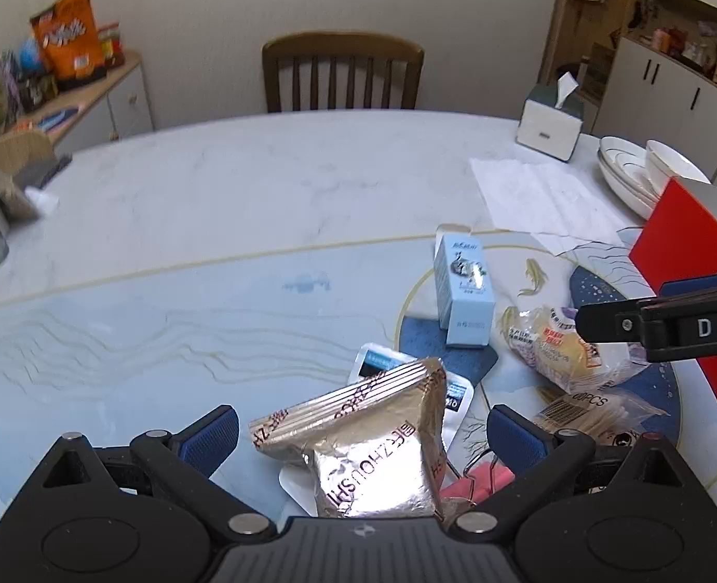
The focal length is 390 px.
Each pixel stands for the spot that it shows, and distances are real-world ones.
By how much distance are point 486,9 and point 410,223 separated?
1063mm

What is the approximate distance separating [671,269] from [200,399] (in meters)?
0.416

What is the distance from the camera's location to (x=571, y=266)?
1.067ft

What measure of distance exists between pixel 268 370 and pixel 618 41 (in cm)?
279.8

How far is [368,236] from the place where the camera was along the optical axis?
0.331 meters

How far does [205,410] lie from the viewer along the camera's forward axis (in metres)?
0.215

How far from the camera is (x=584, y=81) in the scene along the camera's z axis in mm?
2151

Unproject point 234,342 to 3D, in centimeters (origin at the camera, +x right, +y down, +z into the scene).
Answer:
(-8.3, 3.3, 25.0)

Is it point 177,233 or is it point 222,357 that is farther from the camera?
point 177,233

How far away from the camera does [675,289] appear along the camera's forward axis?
17.2 centimetres

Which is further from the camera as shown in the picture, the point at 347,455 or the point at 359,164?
the point at 359,164

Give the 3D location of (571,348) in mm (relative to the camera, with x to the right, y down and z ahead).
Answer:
(118, 30, 191)

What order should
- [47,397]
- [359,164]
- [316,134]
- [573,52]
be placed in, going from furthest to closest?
[573,52] → [316,134] → [359,164] → [47,397]

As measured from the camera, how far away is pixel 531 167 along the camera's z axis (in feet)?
1.437

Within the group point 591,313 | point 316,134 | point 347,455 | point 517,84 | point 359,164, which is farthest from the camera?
point 517,84

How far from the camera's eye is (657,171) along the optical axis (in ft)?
1.194

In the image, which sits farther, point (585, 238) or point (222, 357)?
point (585, 238)

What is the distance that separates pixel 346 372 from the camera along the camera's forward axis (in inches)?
9.46

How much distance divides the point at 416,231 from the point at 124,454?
29.9cm

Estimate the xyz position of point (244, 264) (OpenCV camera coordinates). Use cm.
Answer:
(-9.1, -2.2, 30.2)

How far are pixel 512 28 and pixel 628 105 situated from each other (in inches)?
57.53

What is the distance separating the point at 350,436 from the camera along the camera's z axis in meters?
0.143

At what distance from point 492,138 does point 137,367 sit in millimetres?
513
